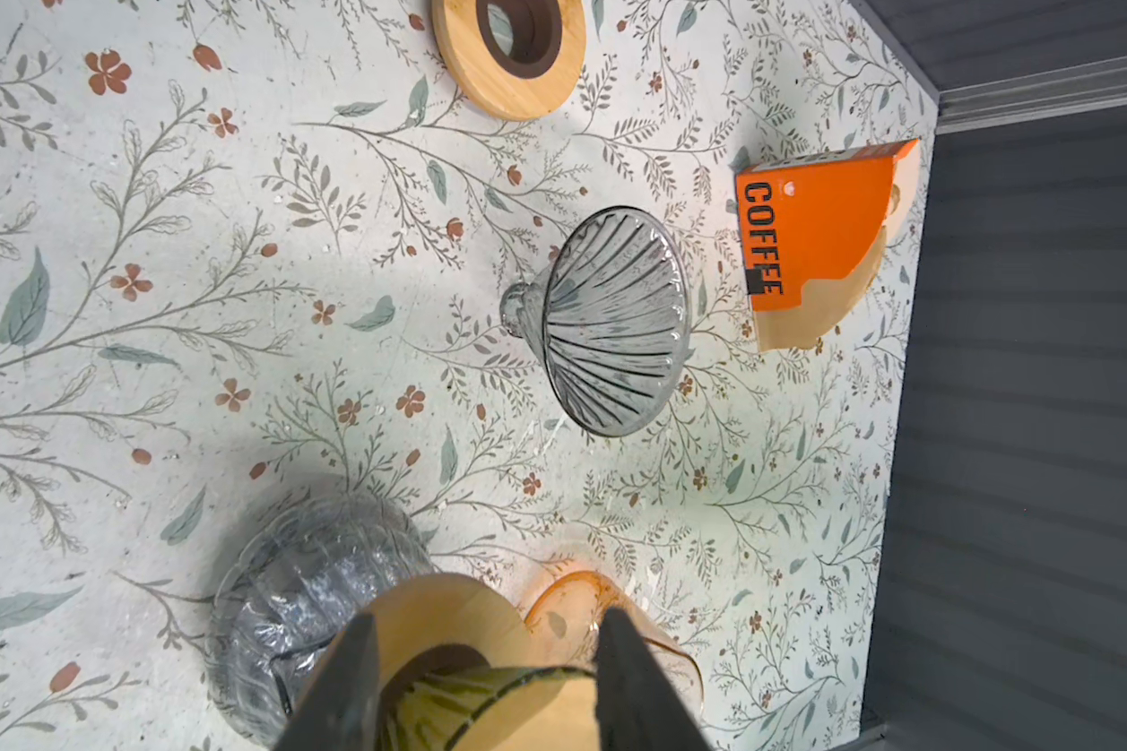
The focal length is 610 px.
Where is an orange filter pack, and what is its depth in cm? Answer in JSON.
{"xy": [823, 209], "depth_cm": 45.3}
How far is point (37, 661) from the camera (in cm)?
23.9
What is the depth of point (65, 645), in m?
0.24
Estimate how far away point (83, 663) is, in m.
0.25
